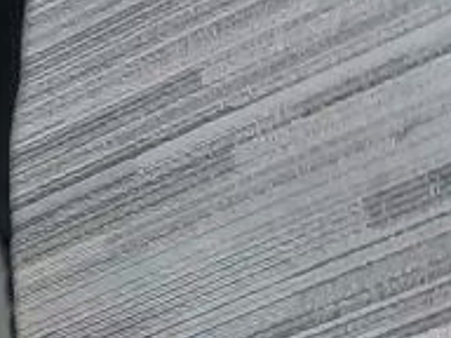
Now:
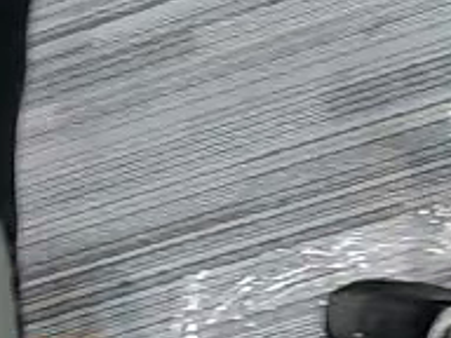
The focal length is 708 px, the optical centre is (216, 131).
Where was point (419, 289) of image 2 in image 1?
out of view
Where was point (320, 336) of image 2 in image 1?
out of view
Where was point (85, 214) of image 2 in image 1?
out of view
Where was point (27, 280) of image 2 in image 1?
out of view
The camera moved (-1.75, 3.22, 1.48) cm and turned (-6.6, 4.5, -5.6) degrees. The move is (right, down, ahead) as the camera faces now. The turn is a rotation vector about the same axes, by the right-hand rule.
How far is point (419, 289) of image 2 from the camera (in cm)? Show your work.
In image 1: out of view, so can't triangulate
Estimated depth ≈ 54.7 cm
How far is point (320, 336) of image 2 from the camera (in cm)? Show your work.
In image 1: out of view, so can't triangulate
Estimated depth ≈ 60.0 cm
